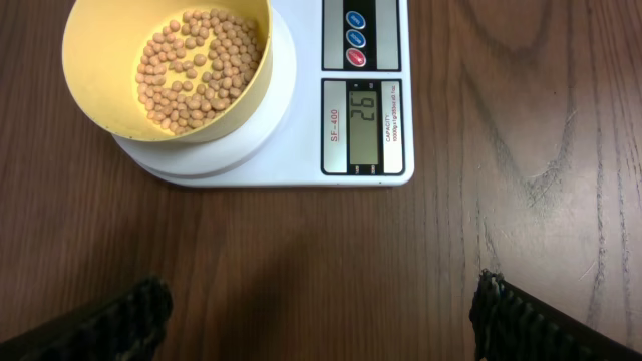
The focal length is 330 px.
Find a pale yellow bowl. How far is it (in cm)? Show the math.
Location: (112, 25)
Opposite edges: (64, 71), (271, 71)
Size in pixels = 271 - 64 = 207 px
Physical size ≈ 11.5 cm
Depth = focal length * physical size / size in pixels = 330 * 11.5 / 207 = 18.3 cm
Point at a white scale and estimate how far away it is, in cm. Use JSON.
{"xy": [324, 135], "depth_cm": 21.9}
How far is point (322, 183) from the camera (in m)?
0.213
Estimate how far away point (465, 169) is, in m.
0.224
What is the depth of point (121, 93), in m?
0.205
